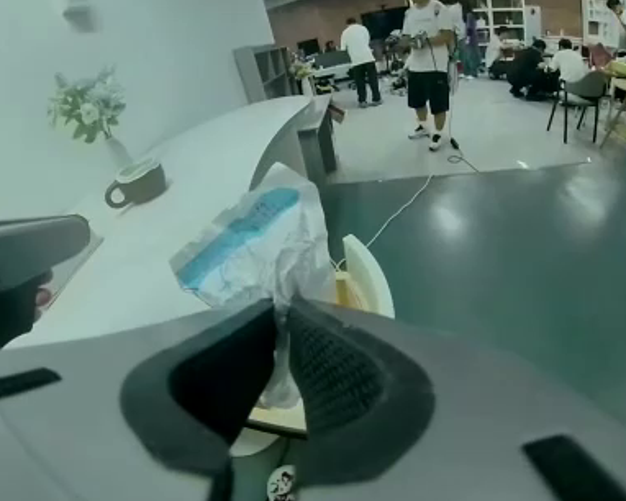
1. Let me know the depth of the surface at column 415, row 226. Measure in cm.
Around 127.4 centimetres.
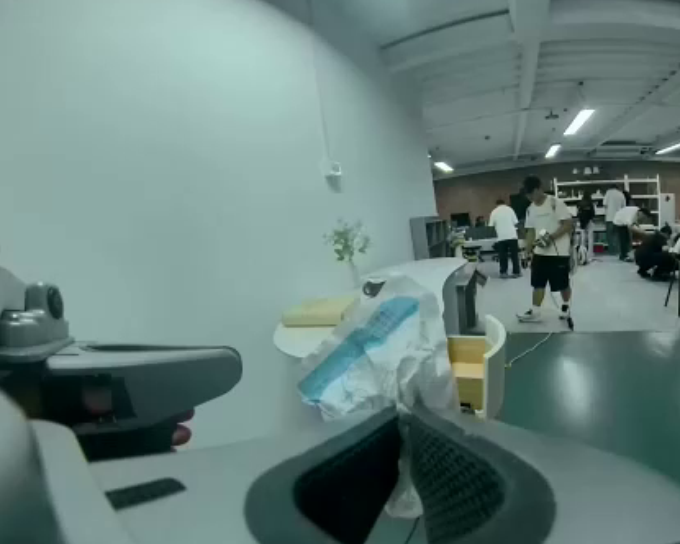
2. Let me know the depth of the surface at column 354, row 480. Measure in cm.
Around 7.2 centimetres.
